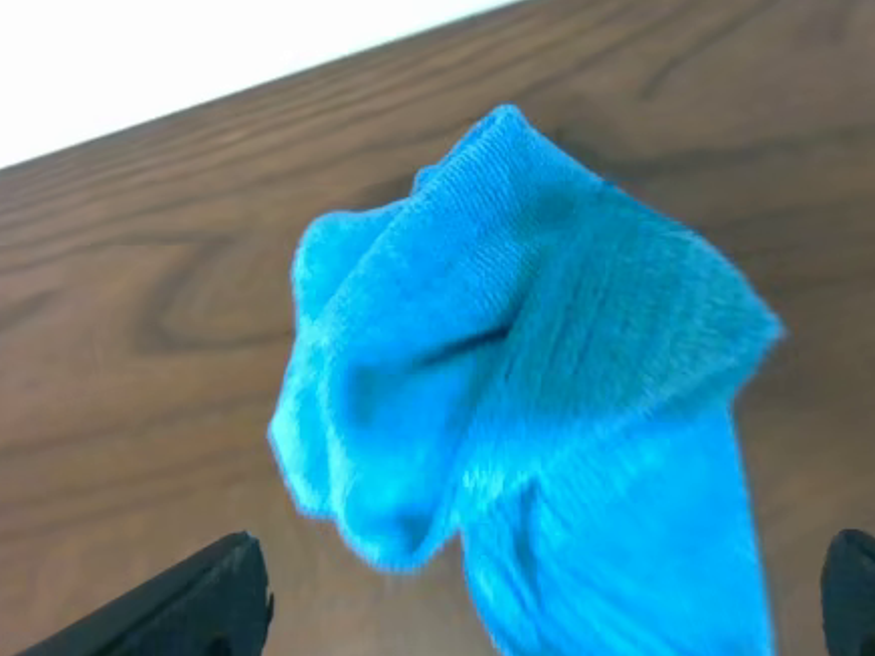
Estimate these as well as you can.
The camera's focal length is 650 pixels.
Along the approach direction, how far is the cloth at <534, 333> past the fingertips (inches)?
Around 3.9 inches forward.
